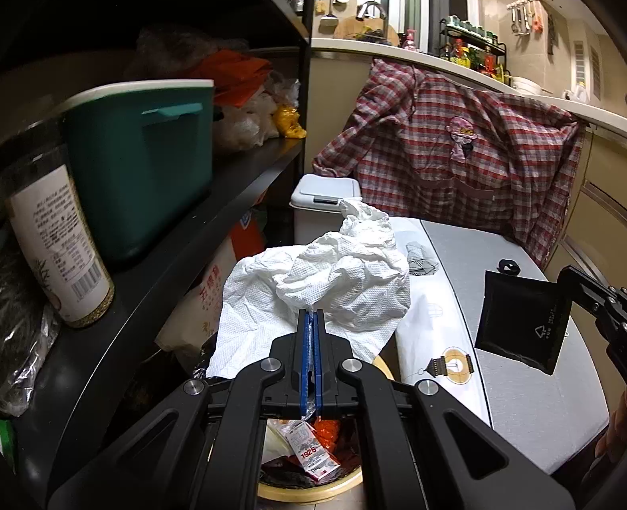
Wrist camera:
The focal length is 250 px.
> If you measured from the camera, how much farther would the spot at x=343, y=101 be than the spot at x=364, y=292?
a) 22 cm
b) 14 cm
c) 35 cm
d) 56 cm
d)
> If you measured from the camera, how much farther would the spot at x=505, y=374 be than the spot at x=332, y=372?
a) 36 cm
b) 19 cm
b)
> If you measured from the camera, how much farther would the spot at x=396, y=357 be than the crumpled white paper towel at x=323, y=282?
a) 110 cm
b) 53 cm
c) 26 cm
c)
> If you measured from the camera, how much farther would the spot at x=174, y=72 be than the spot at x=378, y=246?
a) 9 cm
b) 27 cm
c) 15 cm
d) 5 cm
c)
